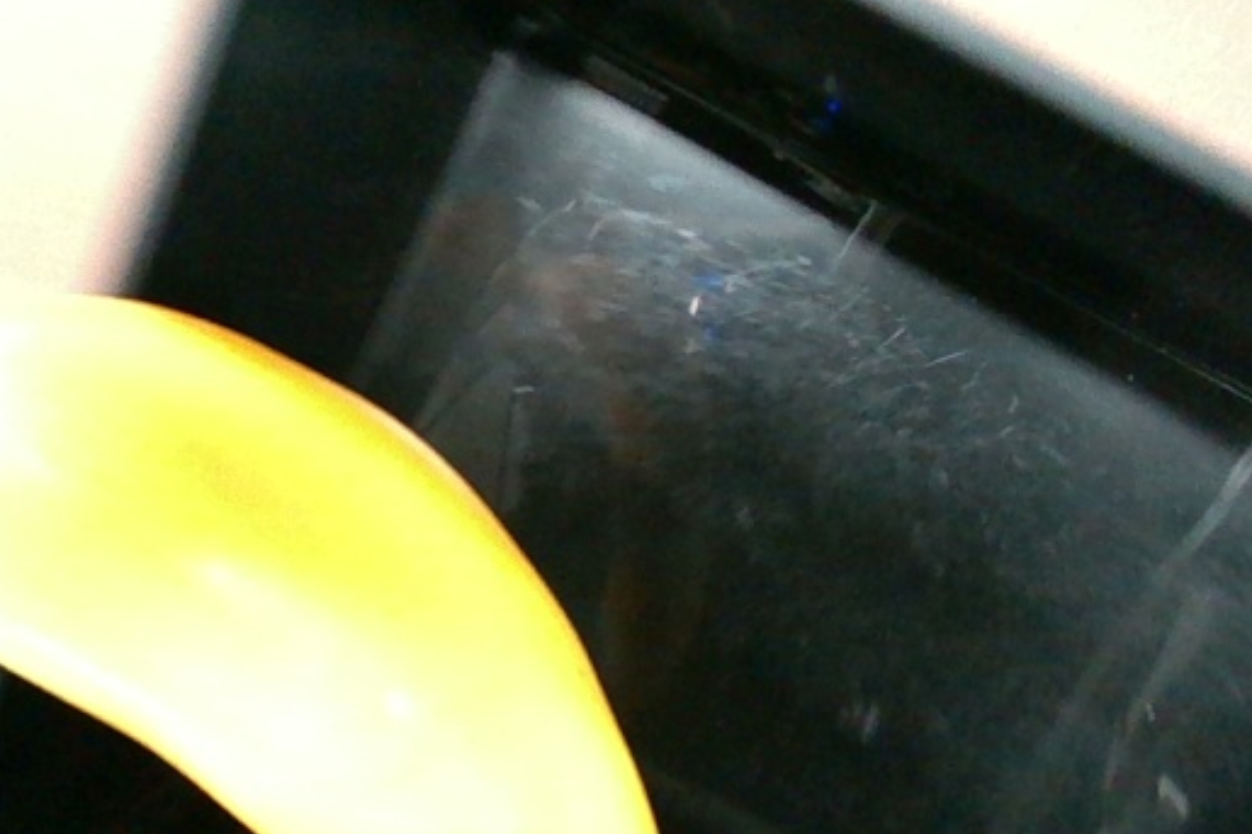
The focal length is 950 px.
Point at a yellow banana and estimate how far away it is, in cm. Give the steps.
Pixel: (353, 638)
Endpoints: (164, 756), (430, 450)
Span in pixels = sqrt((430 - 164)^2 + (756 - 450)^2) = 405 px
Real span ≈ 4.1 cm
Distance from the camera = focal length * real span / span in pixels = 950 * 4.1 / 405 = 9.6 cm
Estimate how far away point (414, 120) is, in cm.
18.8
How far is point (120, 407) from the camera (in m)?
0.091
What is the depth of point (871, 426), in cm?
21.3
